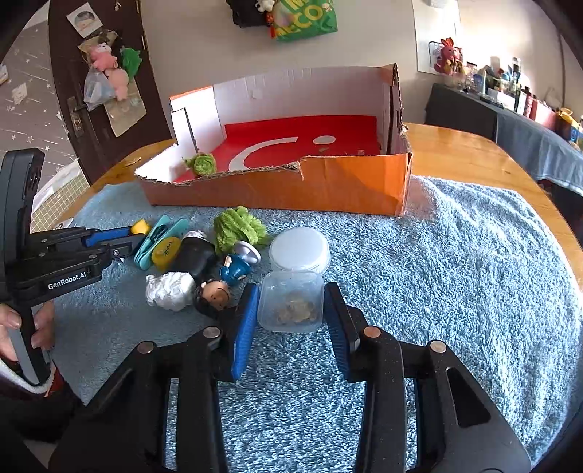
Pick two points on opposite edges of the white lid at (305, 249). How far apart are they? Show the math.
Physical span ≈ 3.8 cm
Edge pixels: (270, 247), (330, 251)
Apparent span = √((330 − 270)² + (251 − 247)²) = 60 px
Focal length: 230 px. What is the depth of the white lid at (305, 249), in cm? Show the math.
Distance = focal length × physical span / apparent span = 230 × 3.8 / 60 = 14.6 cm
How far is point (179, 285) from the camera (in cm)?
12.1
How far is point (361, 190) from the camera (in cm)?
15.0
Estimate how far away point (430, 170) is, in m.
0.223
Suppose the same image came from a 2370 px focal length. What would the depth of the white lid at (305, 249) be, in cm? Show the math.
Distance = focal length × physical span / apparent span = 2370 × 3.8 / 60 = 150.1 cm
